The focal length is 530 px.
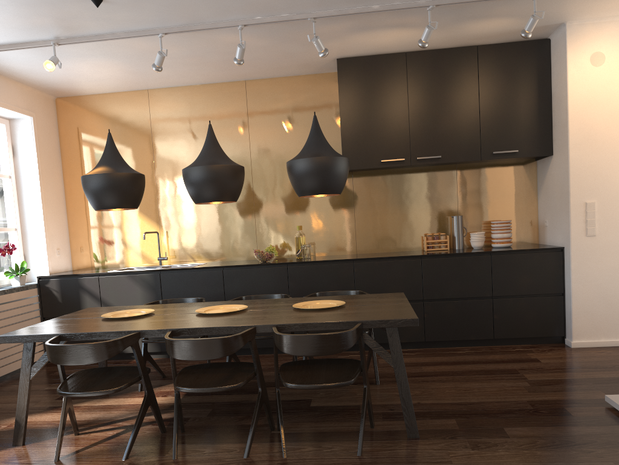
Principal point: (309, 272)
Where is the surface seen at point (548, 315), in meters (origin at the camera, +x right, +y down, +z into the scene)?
(2.18, 0.39, 4.88)

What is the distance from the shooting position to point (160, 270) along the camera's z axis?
5211 mm

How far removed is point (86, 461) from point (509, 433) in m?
2.36

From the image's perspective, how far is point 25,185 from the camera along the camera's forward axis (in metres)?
5.51

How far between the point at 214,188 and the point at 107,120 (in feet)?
10.3

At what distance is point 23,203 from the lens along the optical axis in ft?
18.1

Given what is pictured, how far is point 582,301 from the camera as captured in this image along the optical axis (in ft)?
15.4

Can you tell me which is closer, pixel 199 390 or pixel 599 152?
pixel 199 390

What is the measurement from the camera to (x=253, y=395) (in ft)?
13.0

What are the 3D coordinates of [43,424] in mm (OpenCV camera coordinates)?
(-1797, 1022, 3615)

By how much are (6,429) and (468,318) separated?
3.82 metres

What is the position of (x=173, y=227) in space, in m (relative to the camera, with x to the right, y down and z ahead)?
(-1.50, -0.49, 5.88)

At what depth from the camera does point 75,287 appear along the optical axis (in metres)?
5.31

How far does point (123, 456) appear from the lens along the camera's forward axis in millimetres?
2960

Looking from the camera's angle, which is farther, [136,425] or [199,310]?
[199,310]

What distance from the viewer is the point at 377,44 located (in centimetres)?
477

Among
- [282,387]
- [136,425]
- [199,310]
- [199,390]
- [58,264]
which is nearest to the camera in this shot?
[199,390]

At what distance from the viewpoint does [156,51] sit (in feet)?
15.1

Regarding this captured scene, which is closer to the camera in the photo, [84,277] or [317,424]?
[317,424]

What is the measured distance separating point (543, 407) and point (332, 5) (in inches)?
122

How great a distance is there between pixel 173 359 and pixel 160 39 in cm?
257

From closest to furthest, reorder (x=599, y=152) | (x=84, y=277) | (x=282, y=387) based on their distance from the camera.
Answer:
(x=282, y=387) < (x=599, y=152) < (x=84, y=277)

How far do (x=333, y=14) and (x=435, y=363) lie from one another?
286 centimetres
